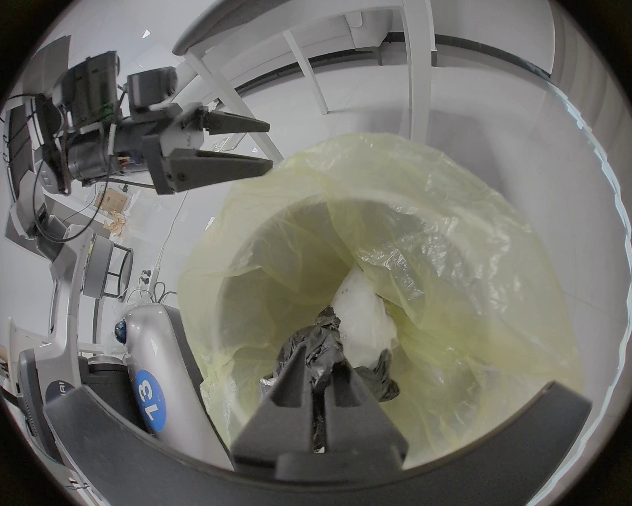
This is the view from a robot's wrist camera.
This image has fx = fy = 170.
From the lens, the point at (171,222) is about 30.3 inches away.
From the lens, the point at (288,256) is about 6.5 inches away.
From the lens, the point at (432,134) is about 14.6 inches away.
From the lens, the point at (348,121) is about 20.0 inches away.
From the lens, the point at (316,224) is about 5.9 inches away.
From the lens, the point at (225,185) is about 25.6 inches away.
